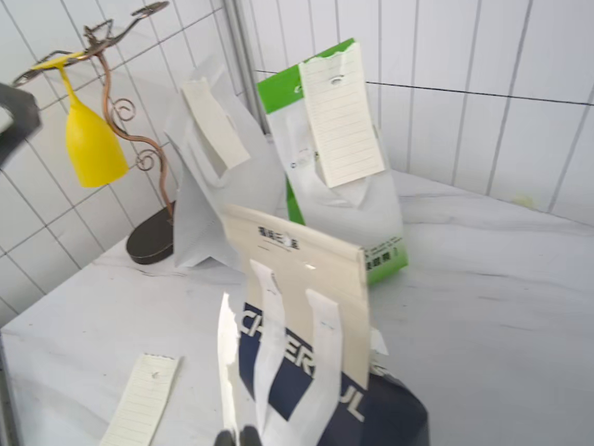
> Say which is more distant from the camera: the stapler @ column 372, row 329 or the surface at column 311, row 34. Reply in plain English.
The camera can't see the stapler from here.
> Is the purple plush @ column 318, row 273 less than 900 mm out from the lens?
I can't find the purple plush in this picture.
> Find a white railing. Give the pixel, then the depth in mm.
There isn't a white railing in this view.
> Quick one: depth of the plain white bag @ column 214, row 169? Reply in plain English.
The plain white bag @ column 214, row 169 sits about 472 mm away.
